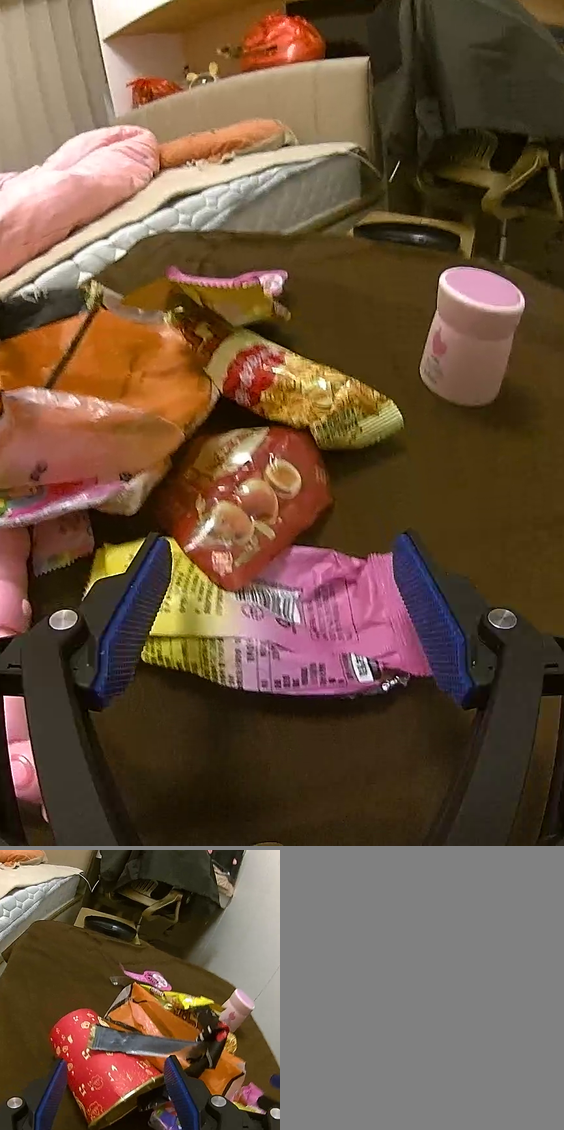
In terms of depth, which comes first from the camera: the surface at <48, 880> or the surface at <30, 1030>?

The surface at <30, 1030>.

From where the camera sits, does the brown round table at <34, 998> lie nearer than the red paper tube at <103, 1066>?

No.

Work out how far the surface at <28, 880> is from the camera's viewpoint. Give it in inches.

22.8in.

